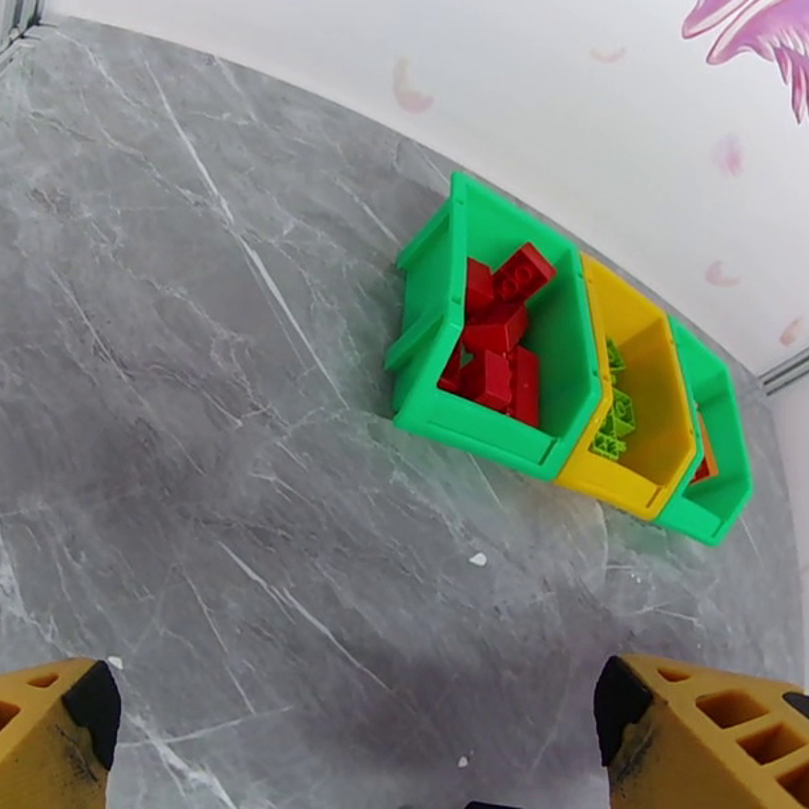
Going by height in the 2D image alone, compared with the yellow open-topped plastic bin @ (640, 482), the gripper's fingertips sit lower.
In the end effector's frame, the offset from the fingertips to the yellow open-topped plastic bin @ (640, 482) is 208 mm right, 129 mm down and 254 mm forward.
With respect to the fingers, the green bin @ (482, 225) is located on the right.
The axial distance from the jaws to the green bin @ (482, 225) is 349 mm.
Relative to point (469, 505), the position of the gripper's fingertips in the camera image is lower.
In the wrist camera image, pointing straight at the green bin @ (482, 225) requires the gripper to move up.
